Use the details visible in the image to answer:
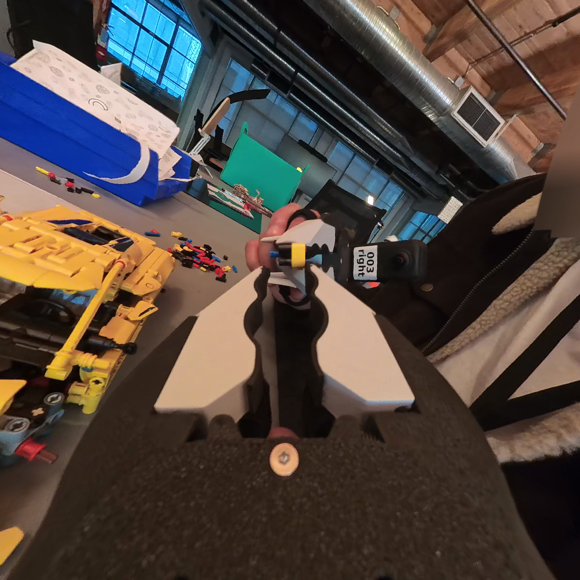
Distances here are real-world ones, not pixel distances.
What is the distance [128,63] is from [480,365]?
751.8cm

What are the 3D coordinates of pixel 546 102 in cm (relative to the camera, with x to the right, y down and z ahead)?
(290.8, -212.8, 275.7)

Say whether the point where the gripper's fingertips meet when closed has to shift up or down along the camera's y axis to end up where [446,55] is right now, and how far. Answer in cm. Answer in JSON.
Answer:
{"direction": "up", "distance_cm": 317.0}

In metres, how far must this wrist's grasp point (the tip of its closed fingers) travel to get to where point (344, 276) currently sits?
0.136

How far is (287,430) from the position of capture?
0.646 feet

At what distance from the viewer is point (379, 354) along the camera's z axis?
7.8 cm

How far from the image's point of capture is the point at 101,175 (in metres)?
0.410

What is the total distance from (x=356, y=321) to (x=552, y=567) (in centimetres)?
18.9

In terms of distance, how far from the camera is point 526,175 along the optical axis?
137.91 inches

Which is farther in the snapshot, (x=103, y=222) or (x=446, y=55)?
(x=446, y=55)

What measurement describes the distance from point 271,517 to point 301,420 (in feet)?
0.596

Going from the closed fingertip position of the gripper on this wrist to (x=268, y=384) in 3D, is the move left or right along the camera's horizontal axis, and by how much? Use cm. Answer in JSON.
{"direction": "left", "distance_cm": 2.2}

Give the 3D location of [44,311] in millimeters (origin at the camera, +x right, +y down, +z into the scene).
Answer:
(-147, 13, 146)

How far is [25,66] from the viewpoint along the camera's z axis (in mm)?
392

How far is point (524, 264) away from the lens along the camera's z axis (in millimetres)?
240

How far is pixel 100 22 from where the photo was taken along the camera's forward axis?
293.7 cm

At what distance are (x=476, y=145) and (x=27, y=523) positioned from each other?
4631mm

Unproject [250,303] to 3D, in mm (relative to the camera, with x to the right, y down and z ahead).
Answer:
(-16, 5, 101)

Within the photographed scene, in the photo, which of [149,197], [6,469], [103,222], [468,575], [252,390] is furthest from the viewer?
[149,197]

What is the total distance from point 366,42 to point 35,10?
3233mm

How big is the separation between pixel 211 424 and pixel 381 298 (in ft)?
1.078

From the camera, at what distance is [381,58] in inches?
113.83

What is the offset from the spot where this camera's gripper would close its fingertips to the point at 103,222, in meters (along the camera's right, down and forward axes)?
(-0.182, -0.052, 0.085)

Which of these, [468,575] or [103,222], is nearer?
[468,575]

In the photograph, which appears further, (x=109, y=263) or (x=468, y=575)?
(x=109, y=263)

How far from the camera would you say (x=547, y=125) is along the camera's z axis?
3.306 meters

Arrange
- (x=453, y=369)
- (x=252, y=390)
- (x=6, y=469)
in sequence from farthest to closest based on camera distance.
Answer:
(x=453, y=369), (x=6, y=469), (x=252, y=390)
